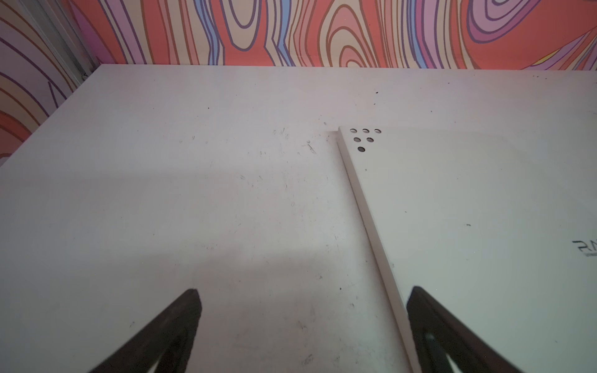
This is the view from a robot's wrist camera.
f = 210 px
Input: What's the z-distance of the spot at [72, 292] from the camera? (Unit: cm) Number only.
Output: 14.1
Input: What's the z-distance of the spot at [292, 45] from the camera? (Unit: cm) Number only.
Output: 39.2
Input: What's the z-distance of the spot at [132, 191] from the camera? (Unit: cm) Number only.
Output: 19.3
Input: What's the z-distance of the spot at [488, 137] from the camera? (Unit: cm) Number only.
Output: 27.1
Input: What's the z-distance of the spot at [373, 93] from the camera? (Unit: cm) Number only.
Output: 33.9
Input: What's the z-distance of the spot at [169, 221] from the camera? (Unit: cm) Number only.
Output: 17.7
